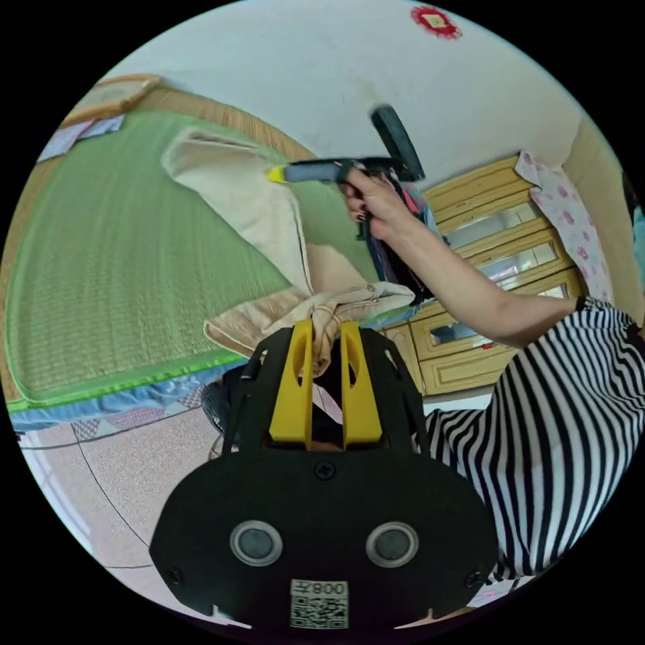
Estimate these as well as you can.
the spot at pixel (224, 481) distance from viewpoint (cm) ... 4.1
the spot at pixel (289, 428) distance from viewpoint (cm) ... 6.4
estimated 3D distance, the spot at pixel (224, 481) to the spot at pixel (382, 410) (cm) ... 6.2
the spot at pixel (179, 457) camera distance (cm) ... 64.8
